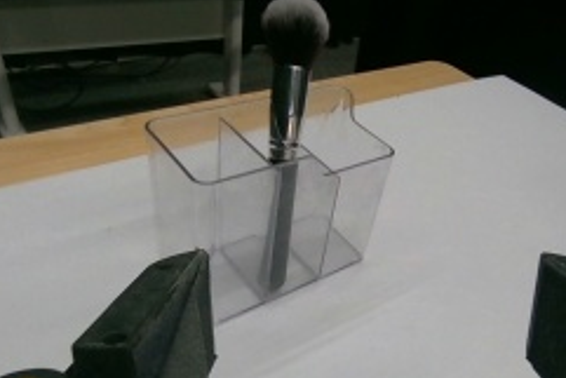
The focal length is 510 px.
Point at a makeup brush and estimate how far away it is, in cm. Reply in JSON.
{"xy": [294, 22], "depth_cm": 26.3}
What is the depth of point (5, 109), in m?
1.46
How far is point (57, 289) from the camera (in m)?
0.29
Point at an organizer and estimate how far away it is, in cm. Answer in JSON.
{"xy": [210, 210], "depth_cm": 23.4}
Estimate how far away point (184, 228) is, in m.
0.25
